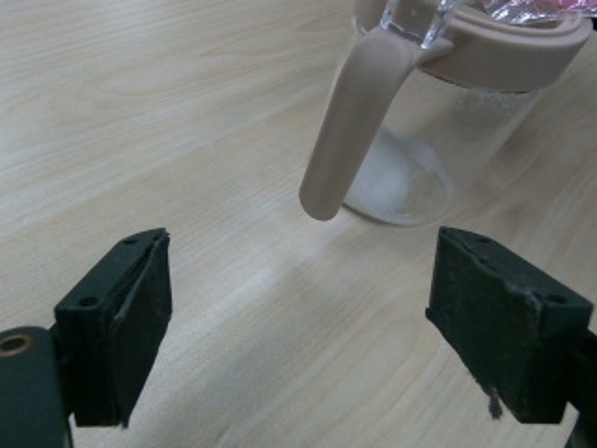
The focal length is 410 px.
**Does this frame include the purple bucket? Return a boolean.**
False

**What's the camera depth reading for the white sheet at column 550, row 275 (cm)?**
Can't see any white sheet.

